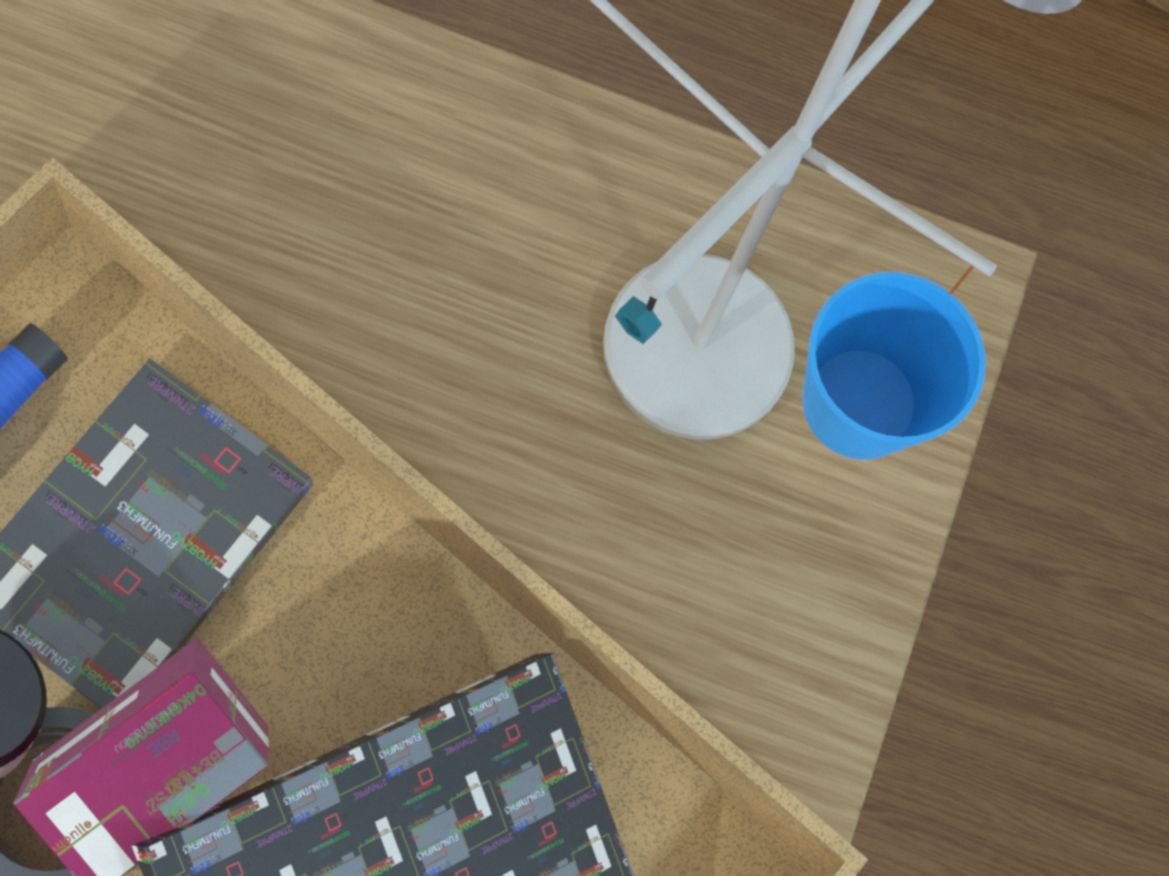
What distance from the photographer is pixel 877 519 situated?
1200 mm

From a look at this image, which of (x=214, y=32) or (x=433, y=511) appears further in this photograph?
(x=214, y=32)

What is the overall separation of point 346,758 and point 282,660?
136 mm

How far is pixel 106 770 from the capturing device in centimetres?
96.9

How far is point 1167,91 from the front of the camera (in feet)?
7.539

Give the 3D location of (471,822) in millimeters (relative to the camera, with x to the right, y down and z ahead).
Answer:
(-60, 203, 1049)

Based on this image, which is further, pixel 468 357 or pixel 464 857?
pixel 468 357

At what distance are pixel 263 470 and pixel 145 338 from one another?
0.371 ft

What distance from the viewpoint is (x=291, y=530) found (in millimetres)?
1159

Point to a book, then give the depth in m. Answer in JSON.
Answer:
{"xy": [139, 534], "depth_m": 1.133}

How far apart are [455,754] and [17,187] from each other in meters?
0.448

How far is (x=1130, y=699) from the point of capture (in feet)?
6.874

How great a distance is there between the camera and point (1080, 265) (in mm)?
2227

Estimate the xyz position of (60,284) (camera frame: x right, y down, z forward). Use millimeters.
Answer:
(-312, -91, 1186)

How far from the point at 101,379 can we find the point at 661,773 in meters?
0.401

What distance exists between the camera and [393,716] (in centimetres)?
113.6

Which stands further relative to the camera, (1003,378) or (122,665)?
(1003,378)

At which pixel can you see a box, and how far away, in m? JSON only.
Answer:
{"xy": [144, 764], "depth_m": 0.971}

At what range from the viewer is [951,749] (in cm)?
206.1
